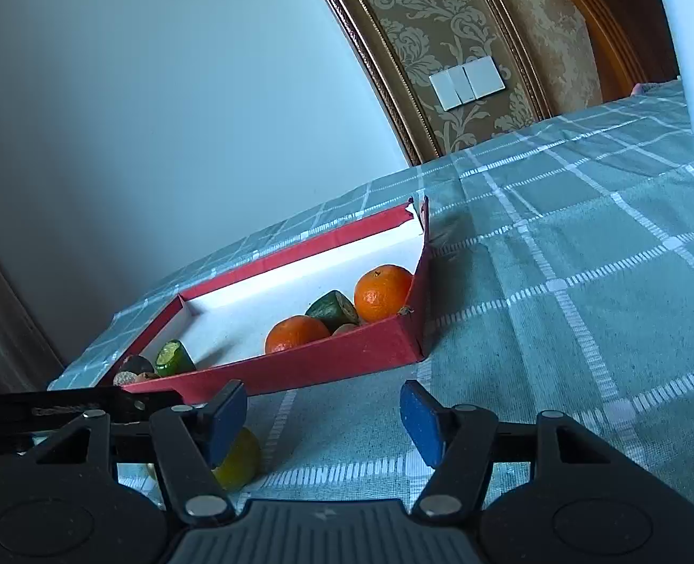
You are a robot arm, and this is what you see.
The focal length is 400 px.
### Tell me the depth offset from the spot at pixel (144, 119) to the spot at pixel (123, 277). I need it in centimeters.
about 13.7 centimetres

### the camera and the spot at pixel (388, 120) more than 200 centimetres apart? Reply YES or NO.
NO

### whether the spot at pixel (575, 232) is farther from the viewer than the spot at pixel (486, 216)
Reply YES or NO.
NO

### Let me know the depth of the spot at pixel (20, 88). I need it in centimeters.
about 76.2 centimetres

### From where this photo was taken, how far away is the spot at pixel (526, 13)? I need it in centimeters.
about 79.2 centimetres

